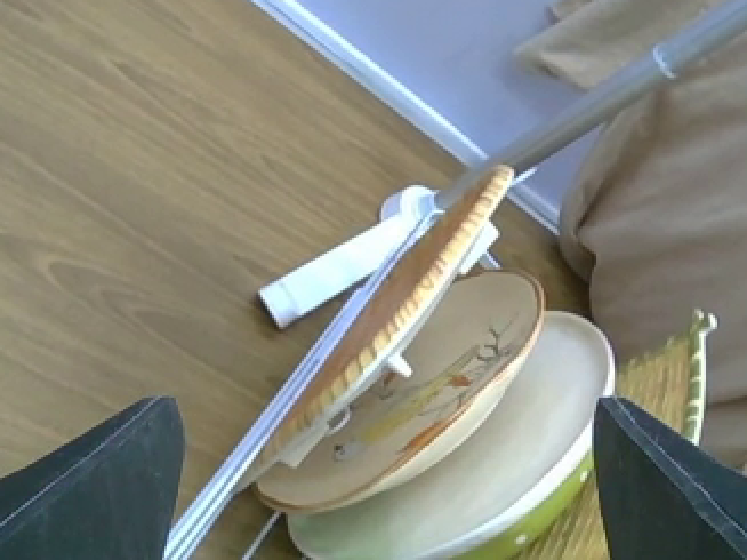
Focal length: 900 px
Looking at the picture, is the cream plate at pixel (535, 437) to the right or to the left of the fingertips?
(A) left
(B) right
B

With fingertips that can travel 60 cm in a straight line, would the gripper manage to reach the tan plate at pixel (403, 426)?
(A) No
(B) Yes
B

